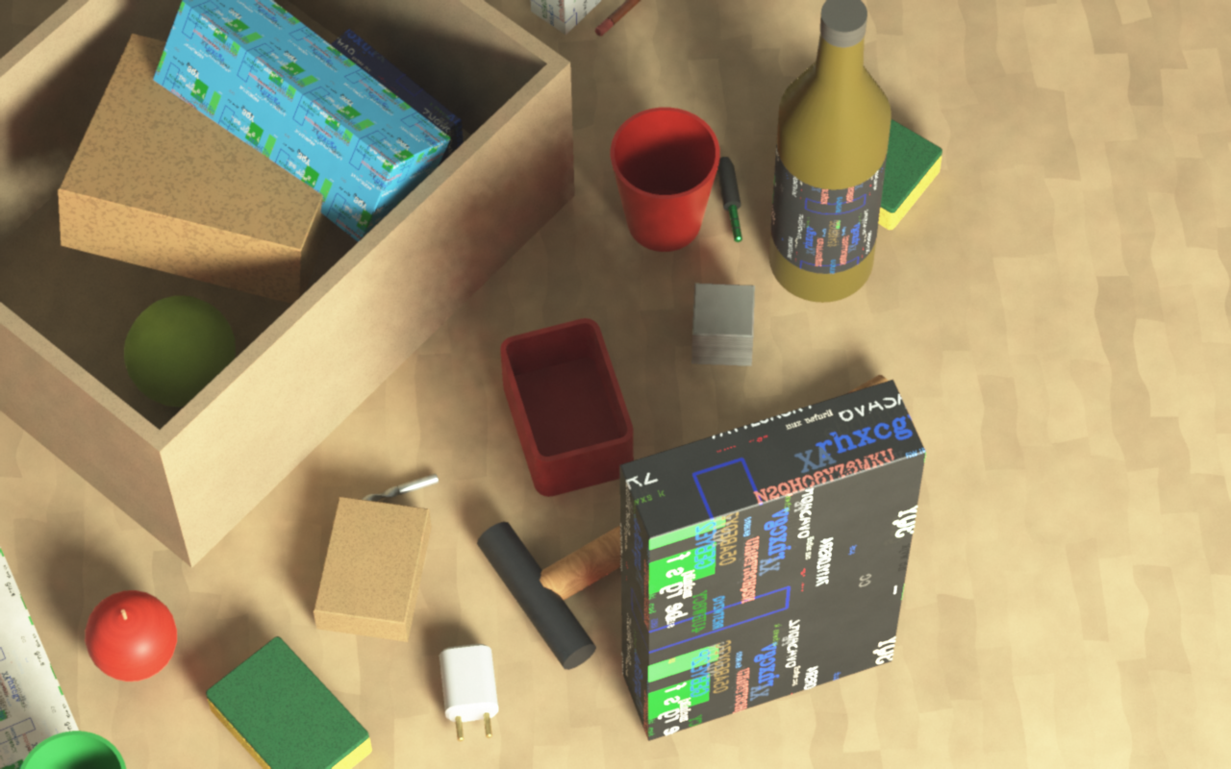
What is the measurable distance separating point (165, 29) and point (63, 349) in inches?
9.76

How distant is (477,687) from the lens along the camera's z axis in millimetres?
2144

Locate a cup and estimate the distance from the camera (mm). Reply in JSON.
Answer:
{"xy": [665, 175], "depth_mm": 2346}

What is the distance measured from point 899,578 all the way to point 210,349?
1.676 feet

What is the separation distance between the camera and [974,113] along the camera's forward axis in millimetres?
2394

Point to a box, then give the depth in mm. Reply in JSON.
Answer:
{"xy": [766, 558], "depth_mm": 1964}

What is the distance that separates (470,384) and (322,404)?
0.12 meters

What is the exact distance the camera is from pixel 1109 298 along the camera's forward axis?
2.32 metres

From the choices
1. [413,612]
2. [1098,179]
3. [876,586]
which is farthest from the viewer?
[1098,179]

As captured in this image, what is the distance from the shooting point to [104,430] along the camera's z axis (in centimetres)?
212.3

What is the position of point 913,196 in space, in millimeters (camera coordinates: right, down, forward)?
(217, -137, 2342)

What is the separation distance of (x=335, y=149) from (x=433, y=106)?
16.2cm

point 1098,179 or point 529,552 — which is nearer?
point 529,552

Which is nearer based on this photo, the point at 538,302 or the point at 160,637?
the point at 160,637

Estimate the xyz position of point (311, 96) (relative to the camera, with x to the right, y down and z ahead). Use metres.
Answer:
(-0.205, -0.194, 2.165)

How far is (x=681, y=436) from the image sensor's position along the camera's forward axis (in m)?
2.26

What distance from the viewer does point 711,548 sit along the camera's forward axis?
1925mm

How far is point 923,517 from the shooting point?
2.23 meters

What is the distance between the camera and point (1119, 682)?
2.17 metres
